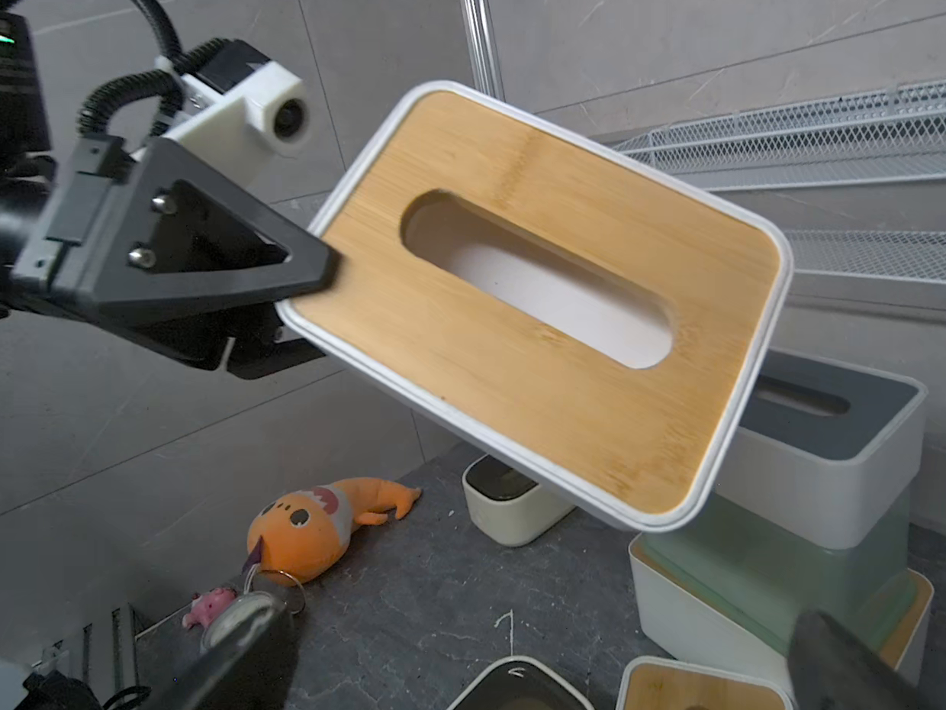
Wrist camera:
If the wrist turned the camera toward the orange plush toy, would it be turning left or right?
Left
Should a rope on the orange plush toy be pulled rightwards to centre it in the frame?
Yes
